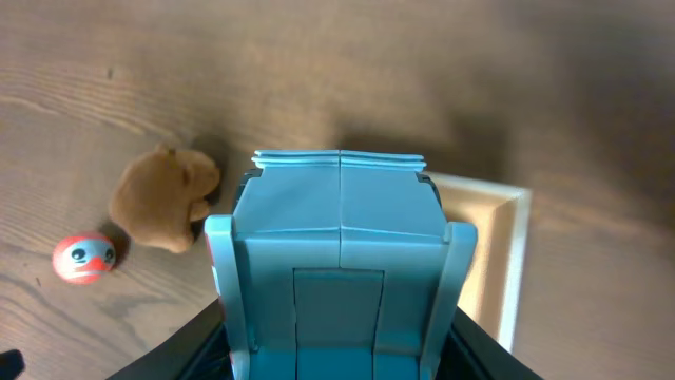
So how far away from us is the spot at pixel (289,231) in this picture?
It's about 6.9 cm away.
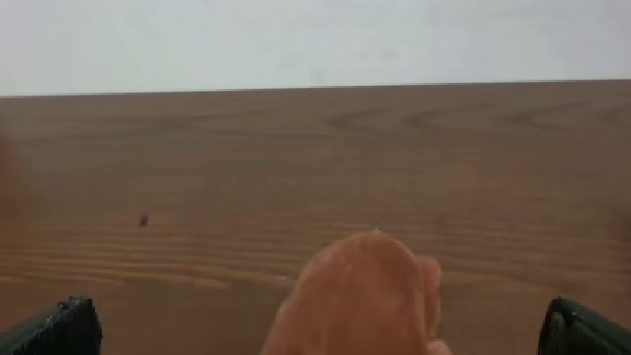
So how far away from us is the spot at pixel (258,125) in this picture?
It's about 52.9 cm away.
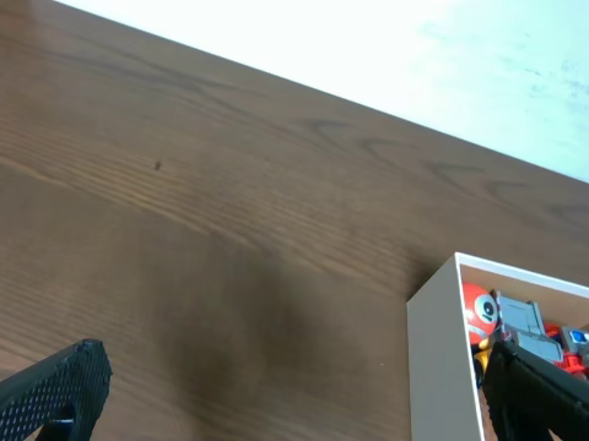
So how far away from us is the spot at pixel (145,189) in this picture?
It's about 45.7 cm away.
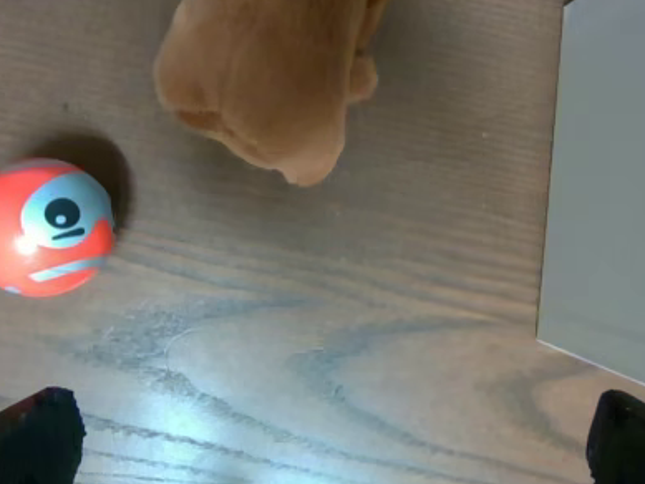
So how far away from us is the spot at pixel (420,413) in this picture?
It's about 29.1 cm away.
